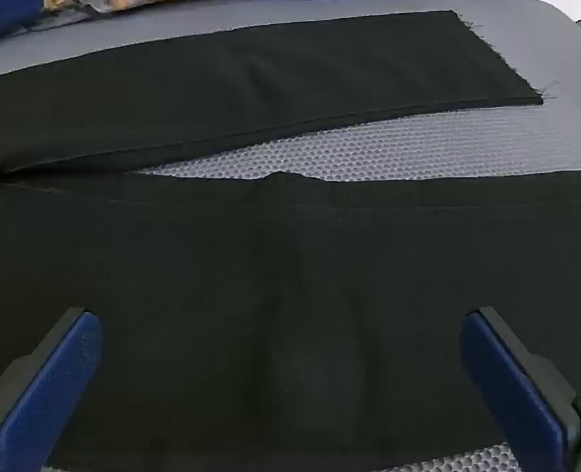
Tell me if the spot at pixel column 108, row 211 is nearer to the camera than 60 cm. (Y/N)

Y

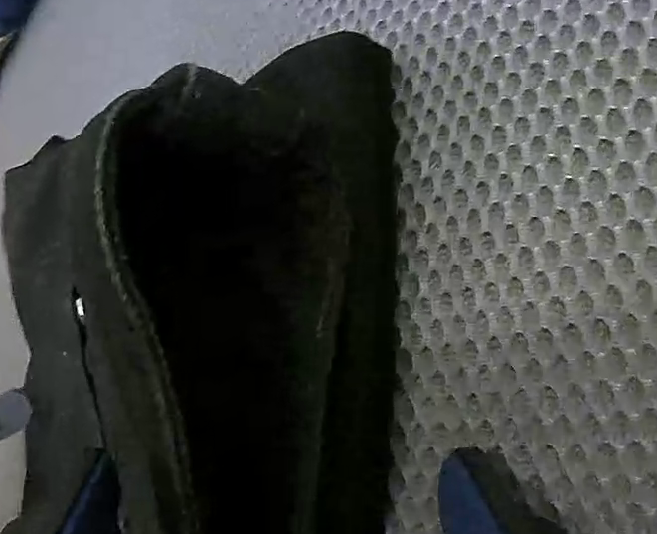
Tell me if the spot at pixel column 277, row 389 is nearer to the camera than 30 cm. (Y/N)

Y

